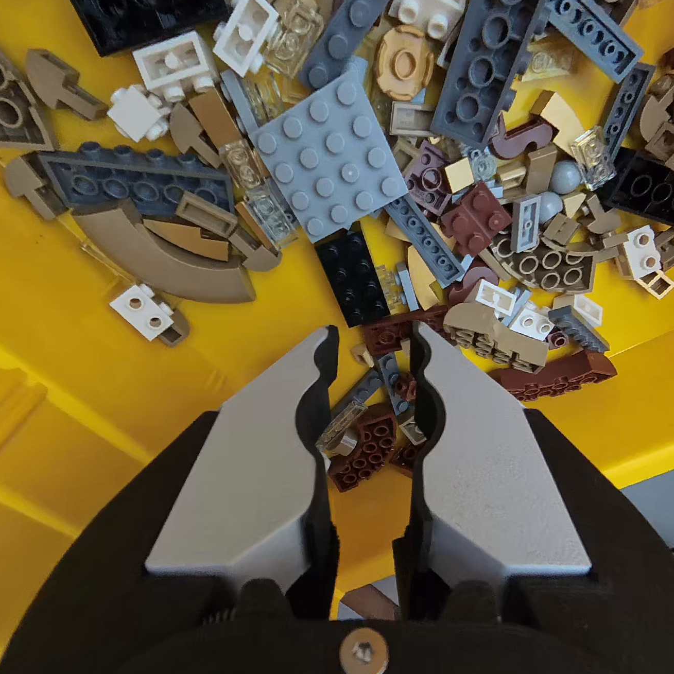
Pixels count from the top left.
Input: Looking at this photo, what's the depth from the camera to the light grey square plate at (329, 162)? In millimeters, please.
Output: I'd say 116 mm.
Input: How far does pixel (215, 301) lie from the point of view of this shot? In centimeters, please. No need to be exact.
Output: Around 14 cm.
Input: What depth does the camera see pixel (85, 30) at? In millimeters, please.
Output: Depth: 105 mm.
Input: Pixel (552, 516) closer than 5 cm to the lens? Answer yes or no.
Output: no
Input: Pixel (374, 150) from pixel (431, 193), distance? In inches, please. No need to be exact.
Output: It comes to 1 in.
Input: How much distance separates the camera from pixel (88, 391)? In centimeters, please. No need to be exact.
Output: About 12 cm from the camera.
